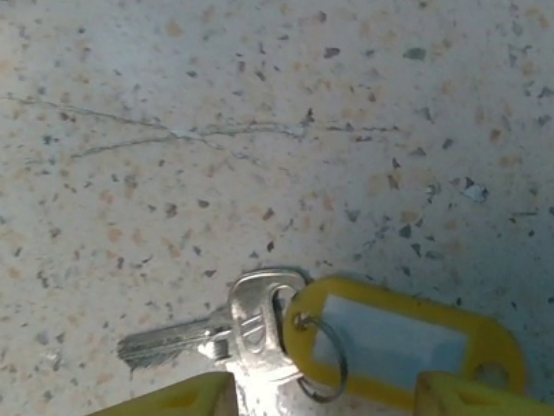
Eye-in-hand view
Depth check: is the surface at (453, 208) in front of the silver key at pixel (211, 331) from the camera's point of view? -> Yep.
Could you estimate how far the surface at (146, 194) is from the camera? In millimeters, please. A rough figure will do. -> 136
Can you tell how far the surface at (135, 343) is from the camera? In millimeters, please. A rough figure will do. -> 135
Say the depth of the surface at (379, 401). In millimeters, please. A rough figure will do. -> 108
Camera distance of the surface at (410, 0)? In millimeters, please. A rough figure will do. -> 112
